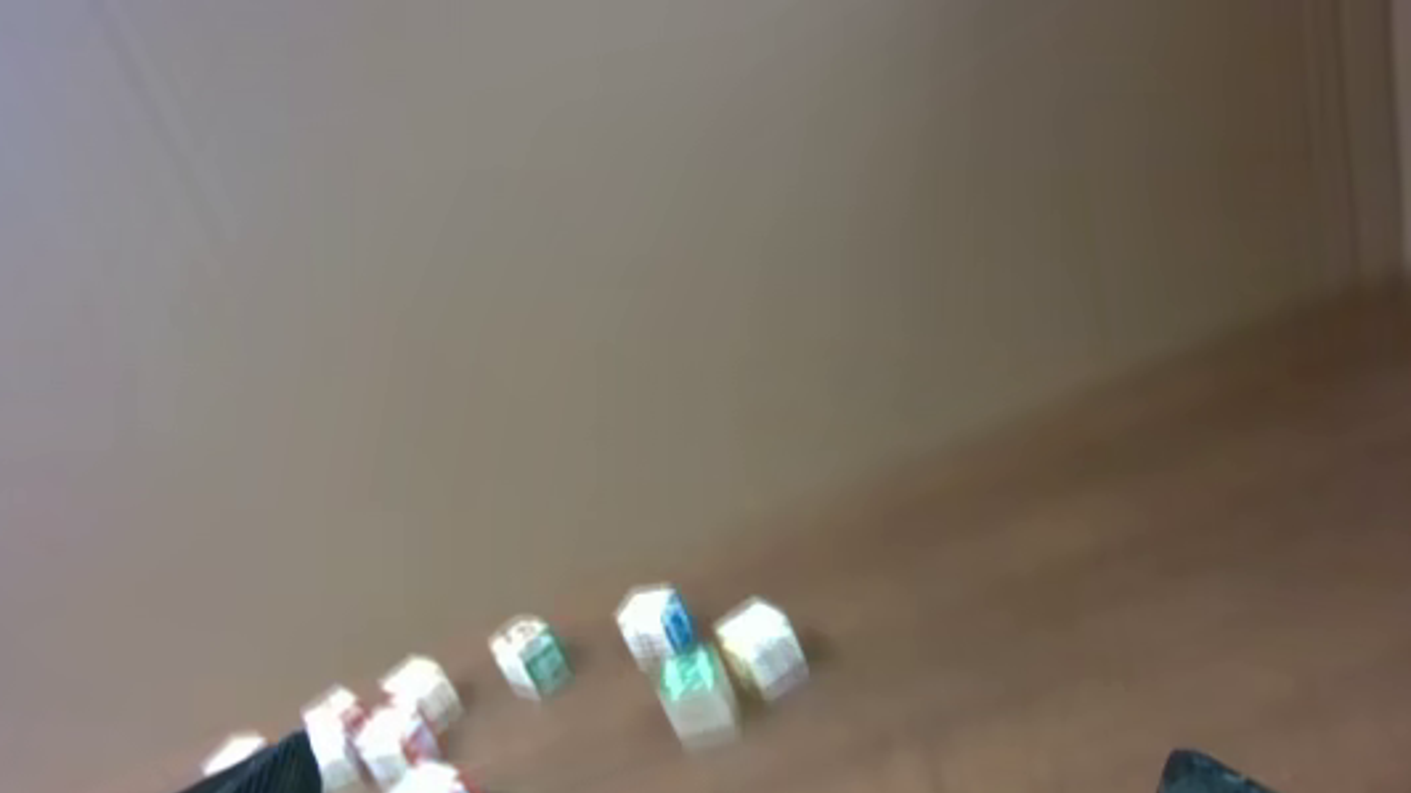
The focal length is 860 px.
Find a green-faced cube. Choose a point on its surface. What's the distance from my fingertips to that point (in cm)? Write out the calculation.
Where the fingertips would meet: at (735, 790), depth ~ 9.5 cm
Green-faced cube: at (696, 690), depth ~ 42.8 cm
Ahead = object depth - fingertip depth = 42.8 - 9.5 = 33.3 cm
Right of the fingertips ~ -2.0 cm
Down from the fingertips ~ 7.3 cm
Distance = sqrt(ahead**2 + right**2 + down**2) = sqrt(33.3**2 + (-2.0)**2 + 7.3**2) = 34.1 cm
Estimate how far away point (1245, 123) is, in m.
0.59
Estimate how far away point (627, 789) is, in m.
0.42
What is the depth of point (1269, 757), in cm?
30.4
